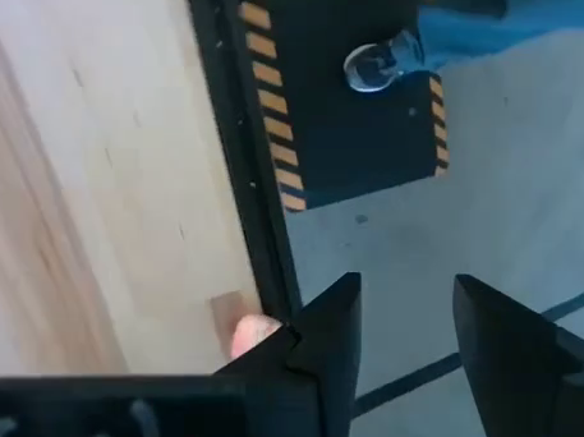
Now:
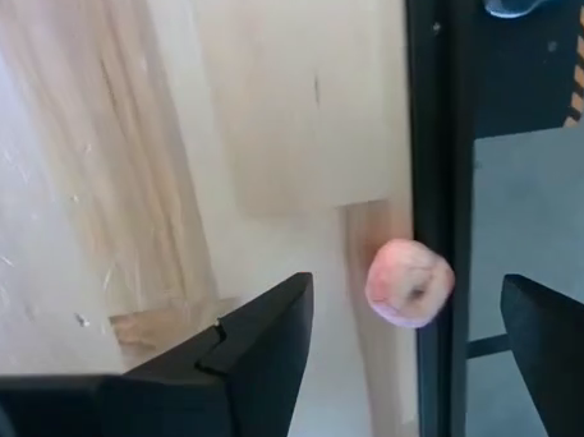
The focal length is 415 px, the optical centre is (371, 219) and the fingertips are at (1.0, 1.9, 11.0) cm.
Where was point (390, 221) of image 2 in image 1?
[243, 303]
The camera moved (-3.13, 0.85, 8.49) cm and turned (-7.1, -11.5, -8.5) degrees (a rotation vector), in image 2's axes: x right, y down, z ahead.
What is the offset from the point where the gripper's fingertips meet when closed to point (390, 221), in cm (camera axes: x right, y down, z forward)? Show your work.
Match in image 1: (243, 303)
Lens distortion: small
Corrected for the turn = (243, 303) rotated by (7.1, 11.5, 8.5) degrees = (324, 236)
Parallax in x = 324 - 390 = -66 px
Pixels from centre = 324 - 371 = -47 px
Depth = (focal length * move right - pixels from centre * move ahead) / parallax = (415 * (-3.13) - (-47) * 8.49) / (-66) = (-1298.95 - (-399.03)) / (-66) = -899.92 / (-66) = 13.6 cm
Right of the camera = (x - centre x) * depth / focal length = (390 - 371) * 13.6 / 415 = 0.6 cm
Down from the camera = (y - centre y) * depth / focal length = (221 - 219) * 13.6 / 415 = 0.1 cm
From the fingertips = (right, down, depth) - fingertips = (0.6, 0.1, 13.6) - (1.0, 1.9, 11.0) = (-0.4, -1.8, 2.6) cm
Between the fingers? no
